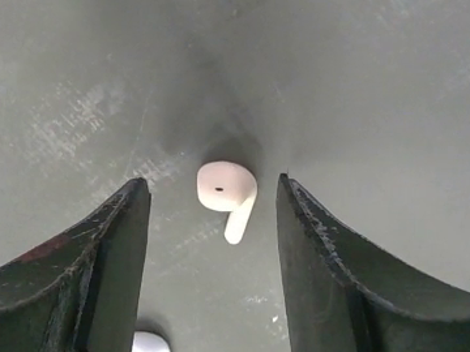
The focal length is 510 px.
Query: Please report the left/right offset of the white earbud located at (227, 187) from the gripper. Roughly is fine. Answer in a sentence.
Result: My estimate is 4 mm to the right.
